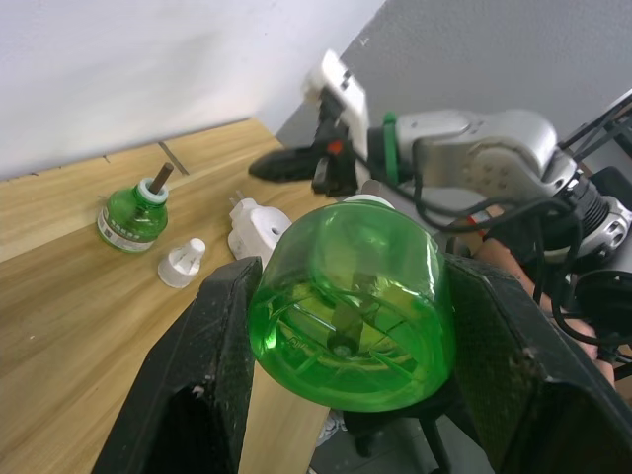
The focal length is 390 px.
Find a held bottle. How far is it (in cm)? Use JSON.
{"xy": [349, 301], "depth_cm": 7.8}
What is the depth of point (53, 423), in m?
0.200
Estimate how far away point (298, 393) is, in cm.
9.1
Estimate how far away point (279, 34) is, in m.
0.430
